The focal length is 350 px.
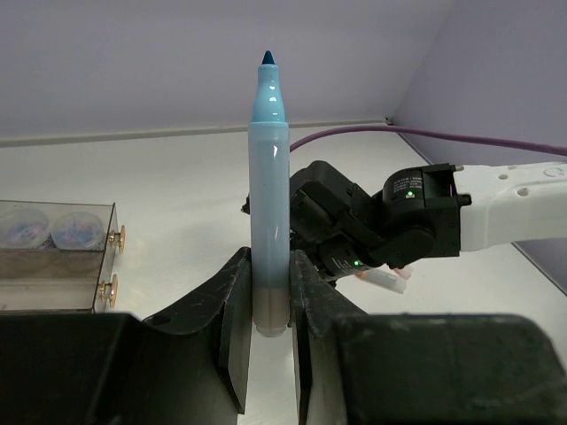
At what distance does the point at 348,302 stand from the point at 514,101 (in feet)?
2.87

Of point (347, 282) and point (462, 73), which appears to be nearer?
point (347, 282)

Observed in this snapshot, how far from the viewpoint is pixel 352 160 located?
31.96 inches

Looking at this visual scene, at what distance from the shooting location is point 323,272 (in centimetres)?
36.6

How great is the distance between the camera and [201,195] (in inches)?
23.96

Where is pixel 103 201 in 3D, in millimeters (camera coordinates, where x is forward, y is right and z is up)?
(543, -288, 26)

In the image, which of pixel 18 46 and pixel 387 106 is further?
pixel 387 106

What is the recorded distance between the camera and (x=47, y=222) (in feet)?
1.43

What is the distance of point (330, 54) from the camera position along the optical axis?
0.78 m

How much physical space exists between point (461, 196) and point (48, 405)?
0.29 metres

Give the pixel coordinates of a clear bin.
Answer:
(89, 297)

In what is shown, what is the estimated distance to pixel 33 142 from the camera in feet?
1.96

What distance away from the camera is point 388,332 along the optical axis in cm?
3.4

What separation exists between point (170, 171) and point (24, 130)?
26.4 cm

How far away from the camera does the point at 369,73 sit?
87.7 cm

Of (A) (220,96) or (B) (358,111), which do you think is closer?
(A) (220,96)

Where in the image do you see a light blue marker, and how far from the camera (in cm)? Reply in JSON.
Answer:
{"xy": [268, 167], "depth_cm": 11.6}

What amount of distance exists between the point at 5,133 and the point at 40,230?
0.30m

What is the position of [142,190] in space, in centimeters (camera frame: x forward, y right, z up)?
(58.0, -24.2, 4.5)
